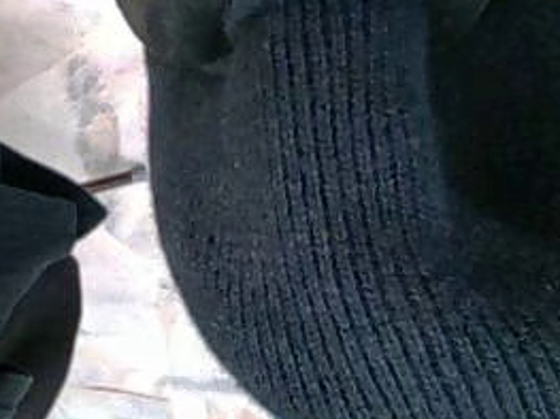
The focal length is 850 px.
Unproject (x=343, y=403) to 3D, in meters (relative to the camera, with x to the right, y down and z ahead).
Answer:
(0.005, 0.014, 0.065)

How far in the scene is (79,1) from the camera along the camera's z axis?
3.666ft

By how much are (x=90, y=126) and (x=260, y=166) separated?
125.7 centimetres

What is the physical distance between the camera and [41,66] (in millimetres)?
1220

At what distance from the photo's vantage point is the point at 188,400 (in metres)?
1.627

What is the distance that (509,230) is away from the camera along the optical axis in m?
0.068

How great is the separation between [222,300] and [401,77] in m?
0.023

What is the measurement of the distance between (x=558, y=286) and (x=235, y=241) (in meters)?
0.025

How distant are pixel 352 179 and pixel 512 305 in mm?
15

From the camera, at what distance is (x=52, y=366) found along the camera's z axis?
30.62 inches

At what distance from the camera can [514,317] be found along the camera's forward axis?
6.4cm

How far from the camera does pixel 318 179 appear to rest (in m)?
0.063

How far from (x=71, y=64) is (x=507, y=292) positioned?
1.202m

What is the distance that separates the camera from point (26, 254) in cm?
60.8

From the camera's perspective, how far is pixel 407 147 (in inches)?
2.54

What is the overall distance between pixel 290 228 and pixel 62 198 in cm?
57.9

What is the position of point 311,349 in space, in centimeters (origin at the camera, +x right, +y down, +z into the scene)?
(0.2, 1.0, 6.5)

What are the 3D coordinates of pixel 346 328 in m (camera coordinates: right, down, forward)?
(0.005, 0.009, 0.063)
